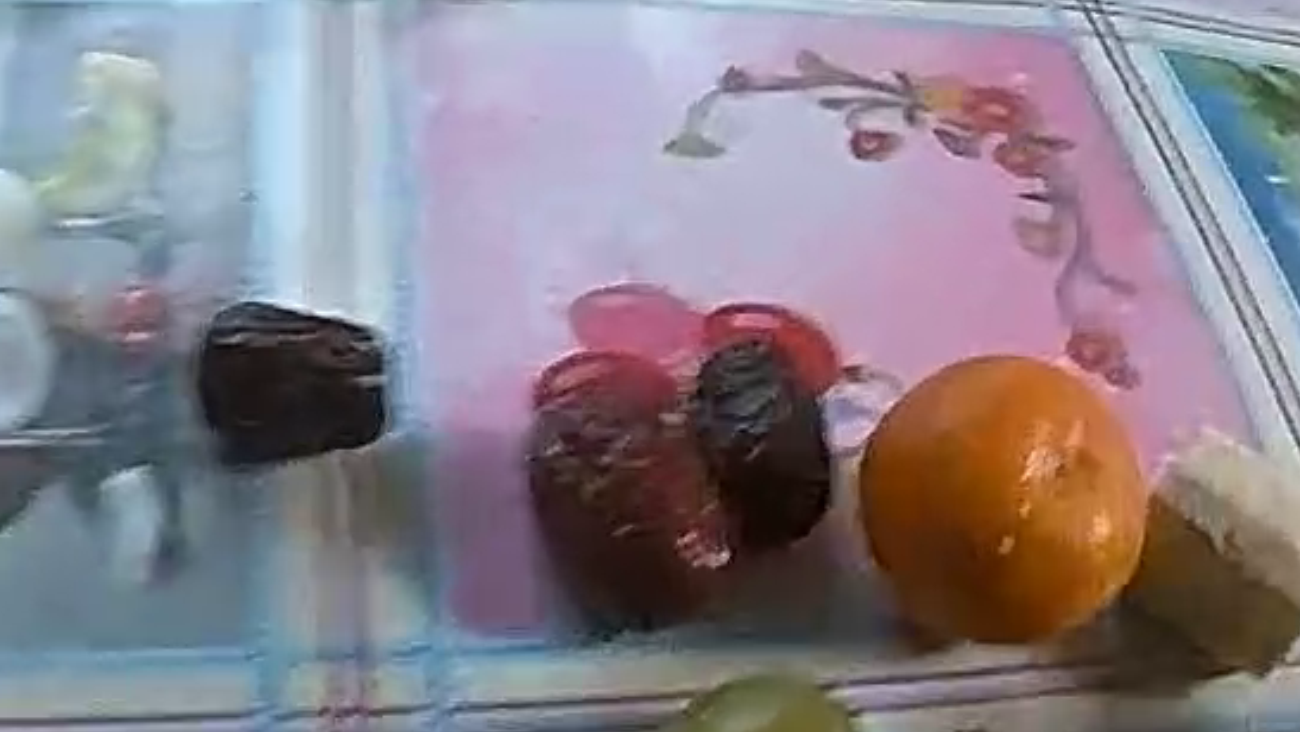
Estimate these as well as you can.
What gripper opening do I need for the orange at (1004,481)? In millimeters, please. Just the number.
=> 35
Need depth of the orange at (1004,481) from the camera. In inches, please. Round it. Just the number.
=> 7
